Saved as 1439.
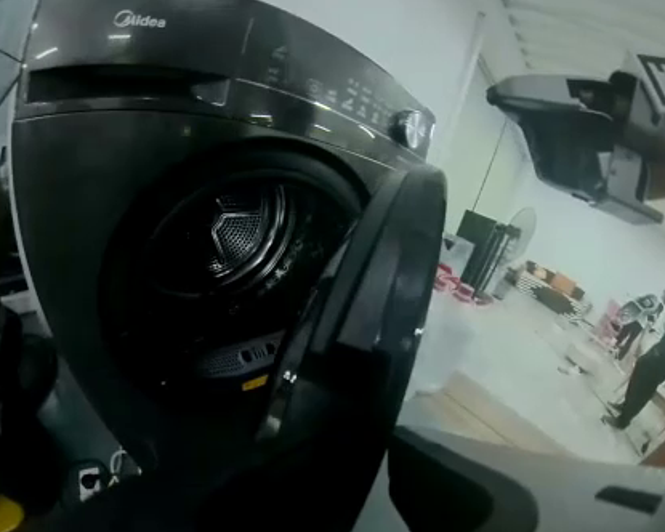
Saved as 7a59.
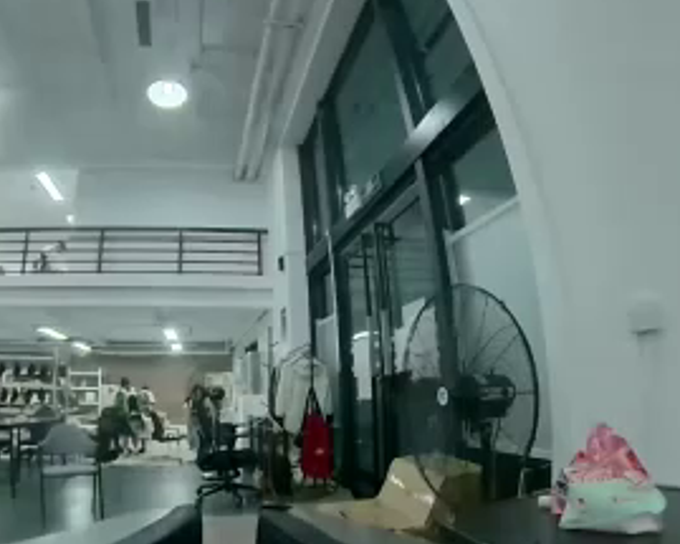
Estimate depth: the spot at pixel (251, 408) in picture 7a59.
About 15.3 feet.
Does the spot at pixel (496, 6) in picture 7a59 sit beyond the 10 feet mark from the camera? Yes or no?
No.
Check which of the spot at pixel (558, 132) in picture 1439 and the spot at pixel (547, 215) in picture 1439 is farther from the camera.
The spot at pixel (547, 215) in picture 1439.
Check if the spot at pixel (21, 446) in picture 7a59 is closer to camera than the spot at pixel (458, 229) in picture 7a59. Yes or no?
No.
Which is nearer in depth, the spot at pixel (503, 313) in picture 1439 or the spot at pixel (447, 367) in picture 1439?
The spot at pixel (447, 367) in picture 1439.
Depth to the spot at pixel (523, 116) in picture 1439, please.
About 0.6 feet.
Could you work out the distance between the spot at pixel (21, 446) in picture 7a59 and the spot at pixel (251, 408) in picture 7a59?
About 10.4 feet.
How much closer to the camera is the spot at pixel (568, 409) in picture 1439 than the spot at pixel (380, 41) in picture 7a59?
7.7 feet.
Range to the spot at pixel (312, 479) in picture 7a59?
About 10.9 feet.
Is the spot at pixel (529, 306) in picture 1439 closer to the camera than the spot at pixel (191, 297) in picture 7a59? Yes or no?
Yes.
